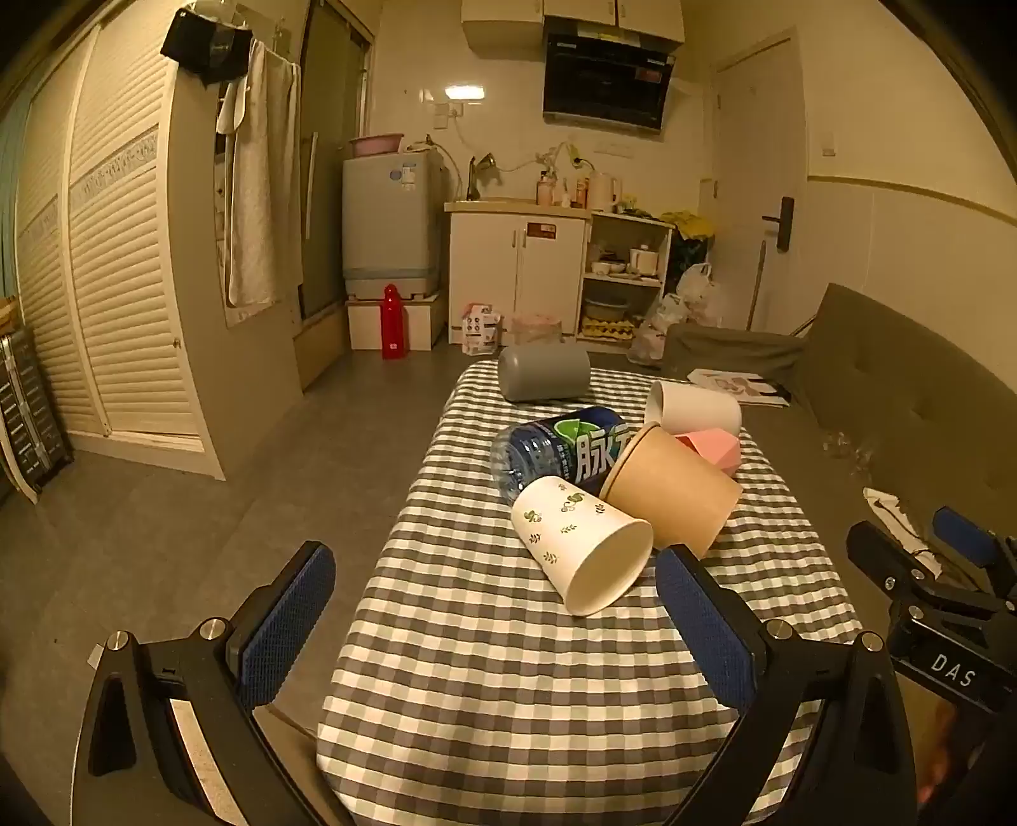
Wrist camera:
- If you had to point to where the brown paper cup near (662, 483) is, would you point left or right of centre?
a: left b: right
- b
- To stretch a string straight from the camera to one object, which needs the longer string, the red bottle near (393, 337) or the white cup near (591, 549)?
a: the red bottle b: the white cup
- a
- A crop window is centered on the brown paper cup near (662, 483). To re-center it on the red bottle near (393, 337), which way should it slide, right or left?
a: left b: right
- a
